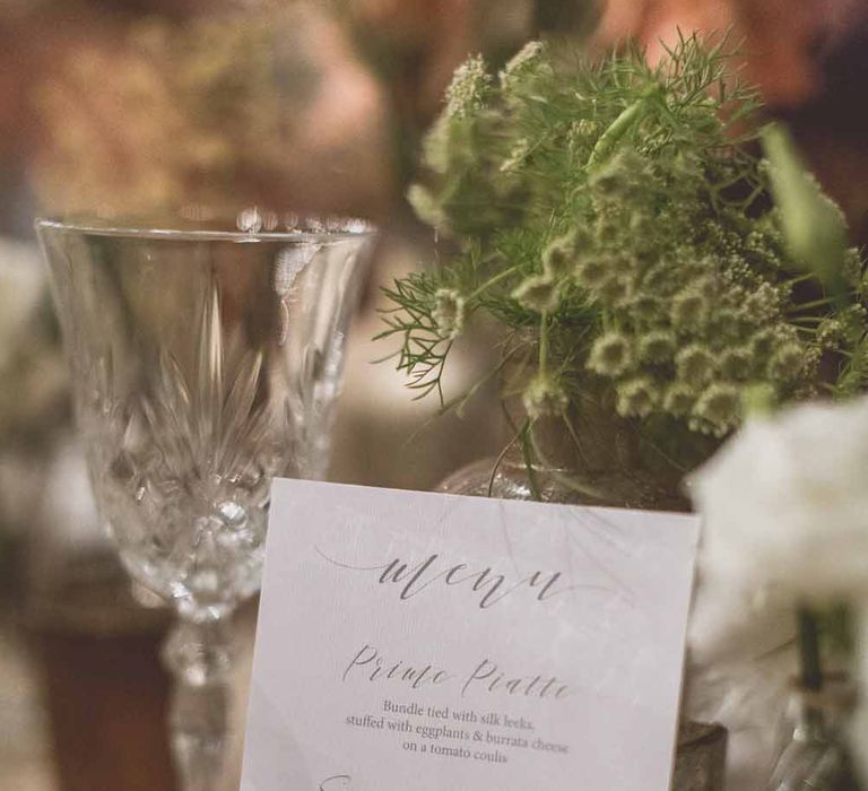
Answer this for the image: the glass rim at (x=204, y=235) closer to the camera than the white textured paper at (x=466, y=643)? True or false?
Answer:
False.
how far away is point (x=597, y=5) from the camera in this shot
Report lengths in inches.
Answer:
About 21.5 inches.
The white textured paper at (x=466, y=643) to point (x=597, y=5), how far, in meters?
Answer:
roughly 0.239 meters
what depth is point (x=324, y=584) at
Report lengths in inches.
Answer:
15.9 inches, roughly.
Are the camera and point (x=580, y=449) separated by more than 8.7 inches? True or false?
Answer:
True.
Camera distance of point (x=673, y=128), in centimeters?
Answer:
I'd say 40.6 centimeters.
